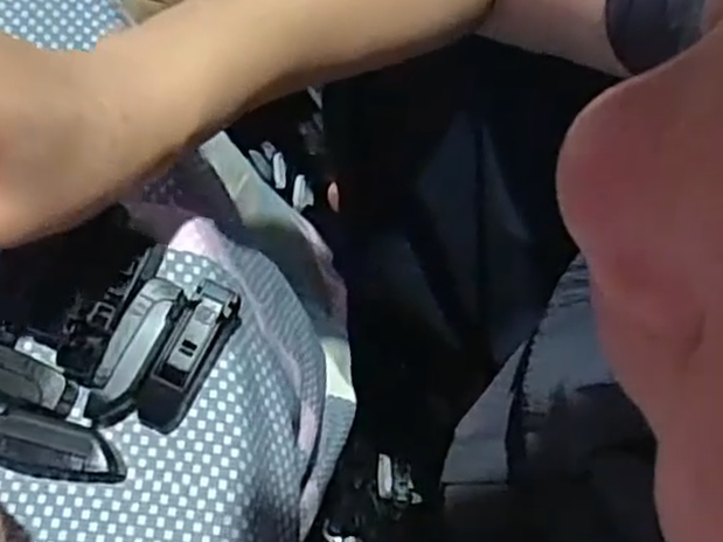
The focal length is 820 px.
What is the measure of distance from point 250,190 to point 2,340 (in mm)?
271

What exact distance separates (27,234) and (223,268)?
95mm

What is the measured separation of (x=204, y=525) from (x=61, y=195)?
12.5 centimetres

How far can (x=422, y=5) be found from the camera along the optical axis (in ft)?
1.08

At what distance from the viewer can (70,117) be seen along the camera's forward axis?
24.1cm

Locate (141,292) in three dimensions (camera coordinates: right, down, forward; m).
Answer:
(-0.081, 0.008, 0.301)

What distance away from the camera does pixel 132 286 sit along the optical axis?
0.30 m

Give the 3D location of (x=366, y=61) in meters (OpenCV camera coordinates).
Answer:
(0.002, -0.087, 0.342)

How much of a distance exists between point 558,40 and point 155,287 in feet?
0.66

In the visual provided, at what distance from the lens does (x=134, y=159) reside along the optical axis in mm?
263

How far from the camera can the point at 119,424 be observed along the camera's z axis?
30.2 cm

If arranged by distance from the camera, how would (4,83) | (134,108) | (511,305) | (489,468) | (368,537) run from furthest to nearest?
(368,537) → (511,305) → (489,468) → (134,108) → (4,83)

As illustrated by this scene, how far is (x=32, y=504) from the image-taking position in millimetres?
293

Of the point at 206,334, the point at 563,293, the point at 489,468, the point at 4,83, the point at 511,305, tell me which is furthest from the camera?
the point at 511,305

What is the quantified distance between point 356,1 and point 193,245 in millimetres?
115

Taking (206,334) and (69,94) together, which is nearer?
(69,94)

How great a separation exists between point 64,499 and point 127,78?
15.0 cm

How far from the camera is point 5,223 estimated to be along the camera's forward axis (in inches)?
9.67

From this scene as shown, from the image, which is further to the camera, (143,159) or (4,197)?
(143,159)

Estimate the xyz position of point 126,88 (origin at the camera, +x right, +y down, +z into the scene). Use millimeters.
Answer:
(-75, -58, 262)

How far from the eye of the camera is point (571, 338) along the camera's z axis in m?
0.39

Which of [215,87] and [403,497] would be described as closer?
[215,87]

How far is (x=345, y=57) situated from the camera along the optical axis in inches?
13.10
